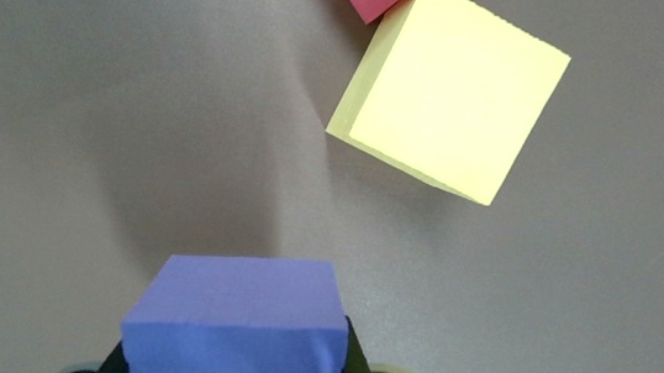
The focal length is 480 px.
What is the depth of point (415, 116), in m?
0.174
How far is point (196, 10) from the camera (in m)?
0.222
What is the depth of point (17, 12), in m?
0.219
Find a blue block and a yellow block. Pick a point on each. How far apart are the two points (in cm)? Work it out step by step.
Blue block: at (237, 341), depth ≈ 12.1 cm
Yellow block: at (451, 88), depth ≈ 17.3 cm
Difference in the image plane ≈ 10.4 cm
Depth difference = 17.3 - 12.1 = 5.2 cm
Straight-line distance = √(difference in the image plane² + depth difference²) = √(10.4² + 5.2²) = 11.6 cm
